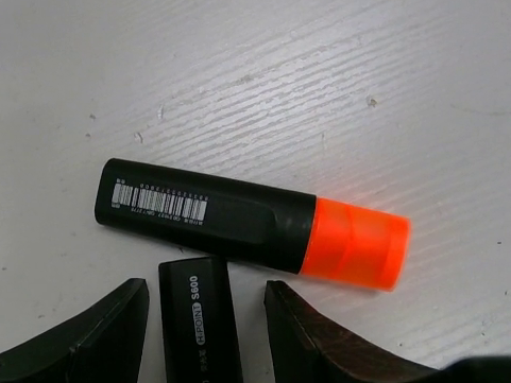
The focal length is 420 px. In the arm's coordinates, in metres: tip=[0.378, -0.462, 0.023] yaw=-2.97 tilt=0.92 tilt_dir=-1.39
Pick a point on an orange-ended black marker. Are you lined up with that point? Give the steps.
Orange-ended black marker: at (277, 228)
Where the gripper would land if lowered straight down: (204, 287)
Error right in the image: about 0.026 m
Error up in the image: about 0.020 m
Image right, in the arm's axes = (cos(yaw), sin(yaw)) = (cos(-2.97), sin(-2.97)) = (-0.985, -0.171)
Image up, in the arm's axes = (-sin(yaw), cos(yaw)) = (0.171, -0.985)
Move = error right * image right + error up * image up = 0.026 * (-0.985, -0.171) + 0.020 * (0.171, -0.985) = (-0.022, -0.024) m
Goal = tip + move = (0.378, -0.462) + (-0.022, -0.024) = (0.356, -0.486) m
Distance to move = sqrt((-0.022)^2 + (-0.024)^2) = 0.033 m
Lined up (within 0.02 m)? 0.033 >= 0.02, so no
